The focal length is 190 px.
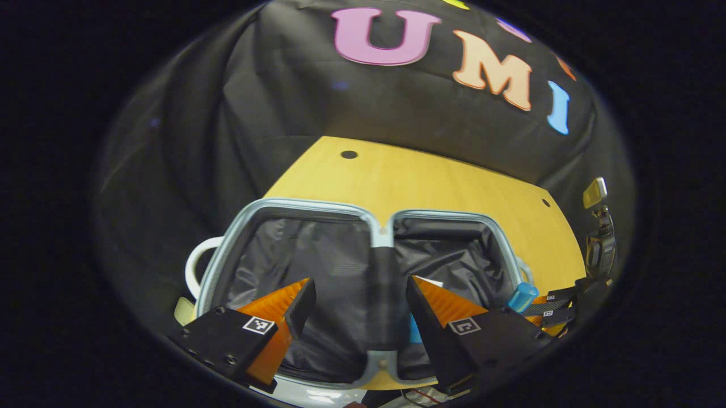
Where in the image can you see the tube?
(416, 331)

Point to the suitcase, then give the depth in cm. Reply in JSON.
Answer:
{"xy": [307, 203], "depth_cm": 27.4}

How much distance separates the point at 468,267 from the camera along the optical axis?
0.890 ft

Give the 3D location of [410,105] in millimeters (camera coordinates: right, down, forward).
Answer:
(151, -362, 467)

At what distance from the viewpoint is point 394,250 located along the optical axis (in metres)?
0.228

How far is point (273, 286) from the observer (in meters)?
0.202

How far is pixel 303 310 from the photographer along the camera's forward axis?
100 millimetres

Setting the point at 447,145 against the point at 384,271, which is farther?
the point at 447,145

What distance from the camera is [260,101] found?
47.2 centimetres

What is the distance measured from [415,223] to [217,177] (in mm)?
709

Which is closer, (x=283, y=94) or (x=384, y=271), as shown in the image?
(x=384, y=271)

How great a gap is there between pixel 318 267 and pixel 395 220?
0.139 meters

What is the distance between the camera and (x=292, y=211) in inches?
10.76

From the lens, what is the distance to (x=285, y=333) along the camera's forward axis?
6.7 cm

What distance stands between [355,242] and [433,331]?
194mm

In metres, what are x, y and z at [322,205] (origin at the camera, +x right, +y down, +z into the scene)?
(-0.062, -0.002, 0.275)

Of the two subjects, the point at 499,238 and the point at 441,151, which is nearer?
the point at 499,238

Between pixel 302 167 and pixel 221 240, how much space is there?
323 mm

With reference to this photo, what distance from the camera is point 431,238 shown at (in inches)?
12.01
